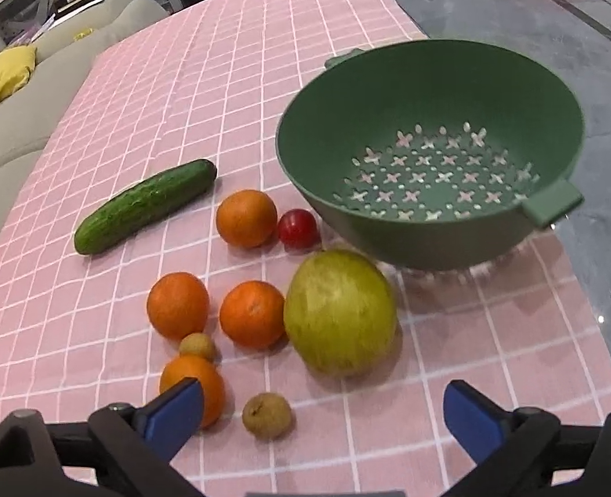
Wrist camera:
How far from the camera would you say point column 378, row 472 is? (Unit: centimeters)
20.8 cm
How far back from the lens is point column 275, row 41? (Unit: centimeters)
58.6 cm
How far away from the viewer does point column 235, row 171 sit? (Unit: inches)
16.0 in
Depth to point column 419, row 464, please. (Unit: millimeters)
205 mm
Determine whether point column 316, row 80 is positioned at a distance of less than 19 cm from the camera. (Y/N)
N
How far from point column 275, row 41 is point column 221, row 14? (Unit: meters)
0.274 m
